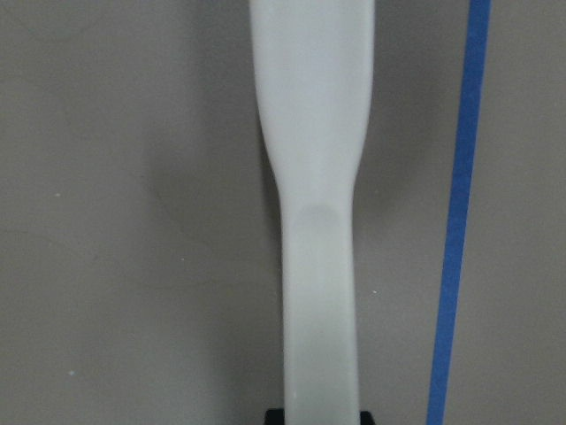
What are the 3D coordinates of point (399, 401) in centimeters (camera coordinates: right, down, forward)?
(6.7, 11.0, 23.7)

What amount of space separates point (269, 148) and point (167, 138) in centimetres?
7.6

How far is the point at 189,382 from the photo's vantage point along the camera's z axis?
233mm

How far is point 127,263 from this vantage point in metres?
0.217

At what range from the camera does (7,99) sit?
0.647 ft

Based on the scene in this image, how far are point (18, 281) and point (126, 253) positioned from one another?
6.2cm

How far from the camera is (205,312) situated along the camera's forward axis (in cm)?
22.4

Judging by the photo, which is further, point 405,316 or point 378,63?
point 405,316

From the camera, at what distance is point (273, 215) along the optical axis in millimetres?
211

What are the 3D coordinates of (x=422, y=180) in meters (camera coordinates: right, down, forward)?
(0.070, -0.016, 0.207)

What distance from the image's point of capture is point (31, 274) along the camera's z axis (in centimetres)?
21.9

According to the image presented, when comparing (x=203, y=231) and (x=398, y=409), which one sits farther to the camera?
(x=398, y=409)

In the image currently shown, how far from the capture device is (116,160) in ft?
0.670

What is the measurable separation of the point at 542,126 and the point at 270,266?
0.154m

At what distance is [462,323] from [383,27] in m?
0.161

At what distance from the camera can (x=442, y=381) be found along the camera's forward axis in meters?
0.234

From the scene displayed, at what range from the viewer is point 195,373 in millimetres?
232

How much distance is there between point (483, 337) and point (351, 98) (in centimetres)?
16.5

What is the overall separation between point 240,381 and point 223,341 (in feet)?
0.088

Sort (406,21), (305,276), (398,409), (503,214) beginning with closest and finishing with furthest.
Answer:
1. (305,276)
2. (406,21)
3. (503,214)
4. (398,409)

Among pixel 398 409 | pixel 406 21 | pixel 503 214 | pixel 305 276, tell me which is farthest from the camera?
pixel 398 409

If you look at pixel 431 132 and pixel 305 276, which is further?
pixel 431 132

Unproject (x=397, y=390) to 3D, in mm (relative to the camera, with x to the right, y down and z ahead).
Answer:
(65, 103, 235)
